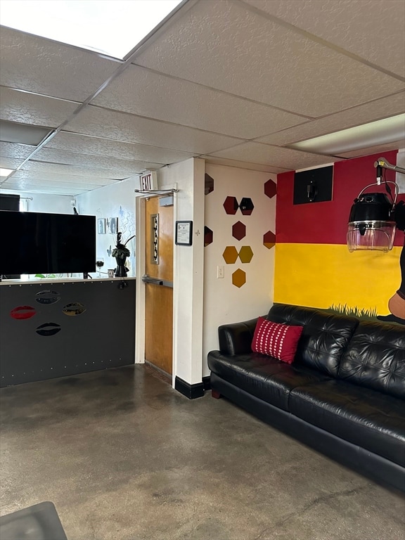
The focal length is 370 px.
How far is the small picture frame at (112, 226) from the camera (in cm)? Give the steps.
Opposite edges: (113, 217), (113, 234)
Real size ≈ 24.8 cm
Size in the image = 234 - 217 = 17 px
Depth = focal length × real size / size in the image = 370 × 24.8 / 17 = 539.8 cm
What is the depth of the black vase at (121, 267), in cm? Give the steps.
Opposite edges: (122, 259), (122, 277)
Real size ≈ 22.5 cm
Size in the image = 277 - 259 = 18 px
Depth = focal length × real size / size in the image = 370 × 22.5 / 18 = 462.5 cm
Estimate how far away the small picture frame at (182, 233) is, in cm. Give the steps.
Opposite edges: (183, 220), (183, 246)
Real size ≈ 24.7 cm
Size in the image = 246 - 220 = 26 px
Depth = focal length × real size / size in the image = 370 × 24.7 / 26 = 351.5 cm
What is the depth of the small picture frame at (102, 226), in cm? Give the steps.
Opposite edges: (101, 217), (101, 234)
Real size ≈ 26.4 cm
Size in the image = 234 - 217 = 17 px
Depth = focal length × real size / size in the image = 370 × 26.4 / 17 = 574.6 cm
